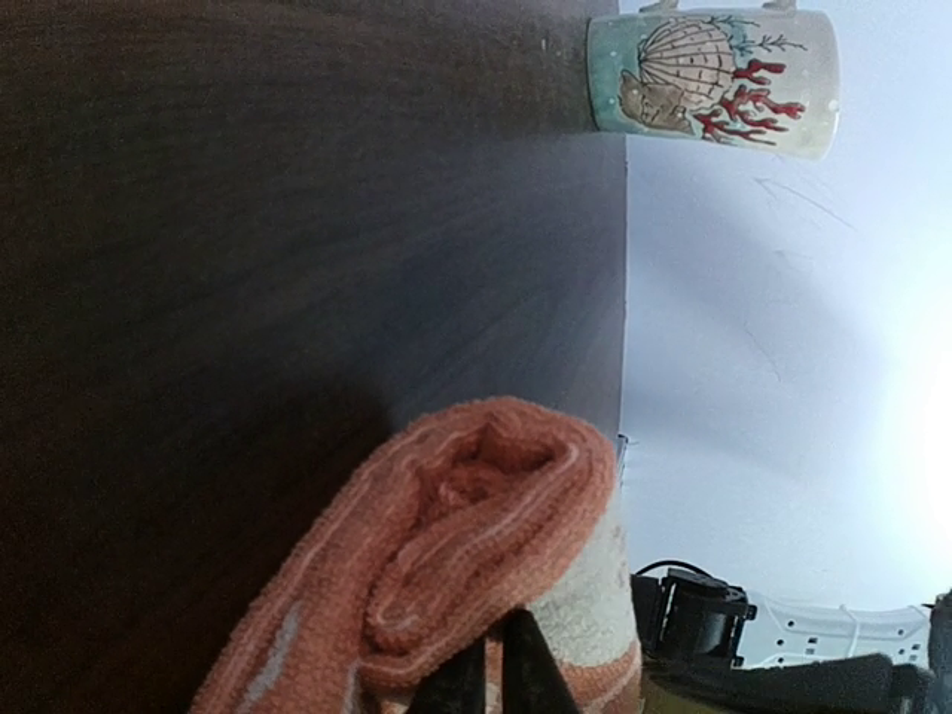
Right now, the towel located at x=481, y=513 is 29 mm from the gripper tips.
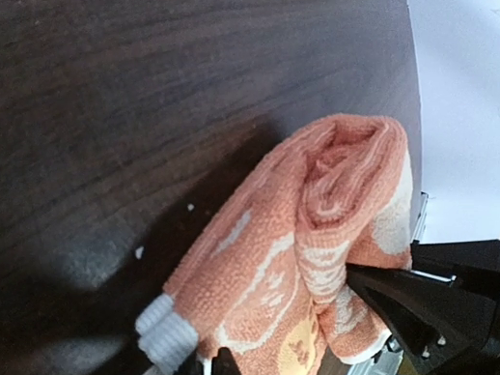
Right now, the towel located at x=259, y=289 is 28 mm from the gripper tips.
